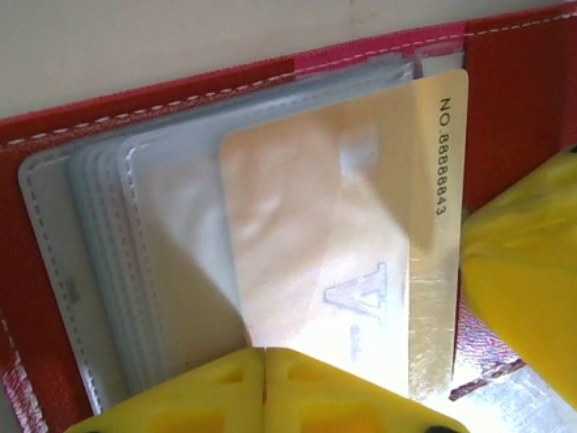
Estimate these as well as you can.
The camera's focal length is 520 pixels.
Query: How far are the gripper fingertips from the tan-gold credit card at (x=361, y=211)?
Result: I estimate 3.5 cm.
